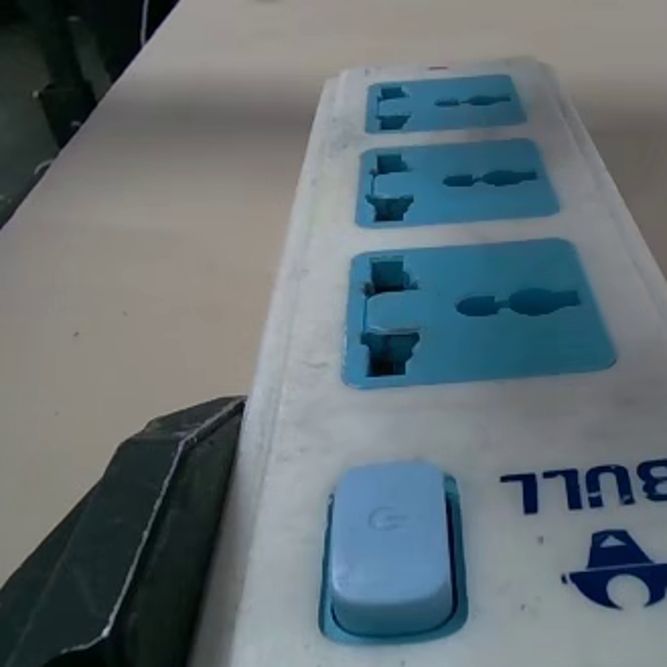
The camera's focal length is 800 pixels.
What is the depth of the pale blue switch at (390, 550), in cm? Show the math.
Real span ≈ 1.6 cm
Edge pixels: (390, 463), (390, 639)
Apparent span = 639 − 463 = 176 px
Distance = focal length × real span ÷ apparent span = 800 × 1.6 ÷ 176 = 7.3 cm
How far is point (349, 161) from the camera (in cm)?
14.9
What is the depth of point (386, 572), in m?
0.069
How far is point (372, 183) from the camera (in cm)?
13.9
